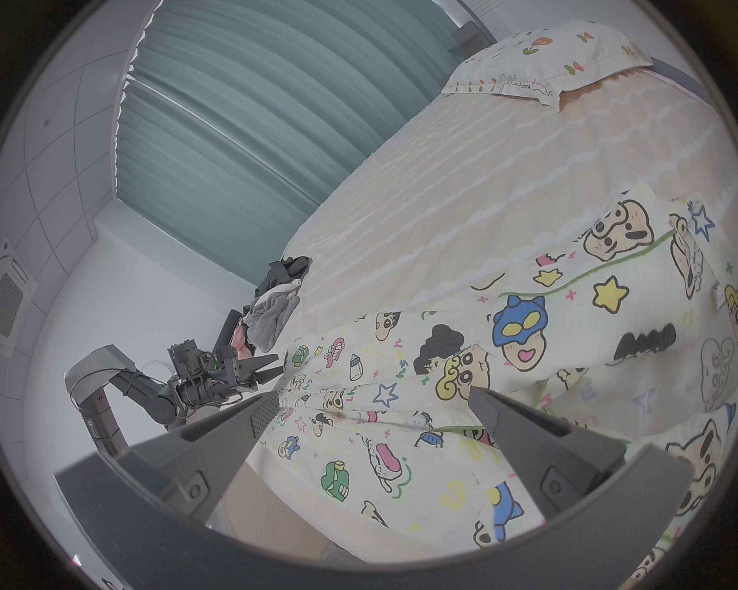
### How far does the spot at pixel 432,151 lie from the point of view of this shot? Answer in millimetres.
approx. 411 millimetres

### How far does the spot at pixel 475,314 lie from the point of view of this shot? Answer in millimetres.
approx. 163 millimetres

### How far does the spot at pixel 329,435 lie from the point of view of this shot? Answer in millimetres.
approx. 207 millimetres

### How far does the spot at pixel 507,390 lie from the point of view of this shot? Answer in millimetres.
approx. 104 millimetres

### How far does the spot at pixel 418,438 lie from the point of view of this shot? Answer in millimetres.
approx. 129 millimetres

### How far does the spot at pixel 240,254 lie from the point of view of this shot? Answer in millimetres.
approx. 2069 millimetres

